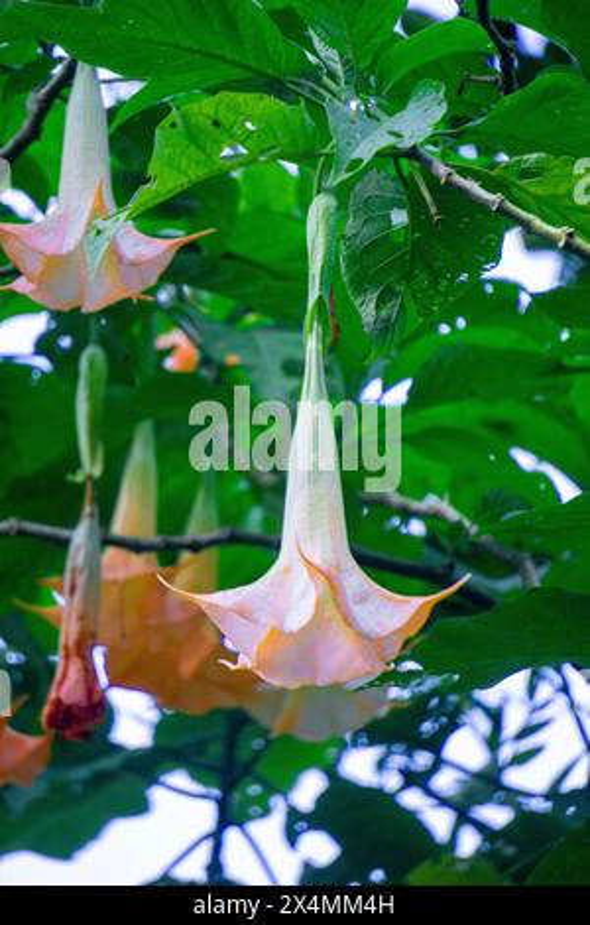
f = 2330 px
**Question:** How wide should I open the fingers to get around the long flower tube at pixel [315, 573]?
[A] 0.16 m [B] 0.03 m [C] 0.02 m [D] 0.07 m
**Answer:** A

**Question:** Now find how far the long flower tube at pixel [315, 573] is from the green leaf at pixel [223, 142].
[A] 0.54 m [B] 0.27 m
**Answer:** B

